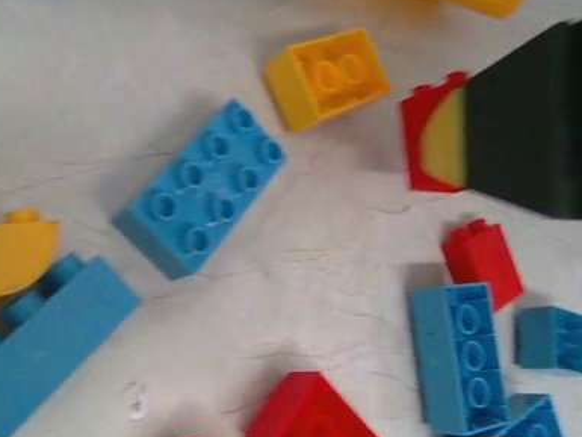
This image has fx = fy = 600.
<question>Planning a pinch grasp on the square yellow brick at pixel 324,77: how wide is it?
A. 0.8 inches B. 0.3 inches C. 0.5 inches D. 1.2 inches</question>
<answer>D. 1.2 inches</answer>
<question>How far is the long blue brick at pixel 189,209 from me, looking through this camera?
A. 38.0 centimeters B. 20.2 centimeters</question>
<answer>B. 20.2 centimeters</answer>
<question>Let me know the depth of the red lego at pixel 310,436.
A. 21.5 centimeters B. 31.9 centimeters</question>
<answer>A. 21.5 centimeters</answer>
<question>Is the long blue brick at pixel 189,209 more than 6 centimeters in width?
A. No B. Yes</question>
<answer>A. No</answer>
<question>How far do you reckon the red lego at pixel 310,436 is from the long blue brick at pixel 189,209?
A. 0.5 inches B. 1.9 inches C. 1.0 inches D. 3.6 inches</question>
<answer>D. 3.6 inches</answer>
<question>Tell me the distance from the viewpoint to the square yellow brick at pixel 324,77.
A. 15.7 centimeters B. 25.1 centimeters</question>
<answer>B. 25.1 centimeters</answer>
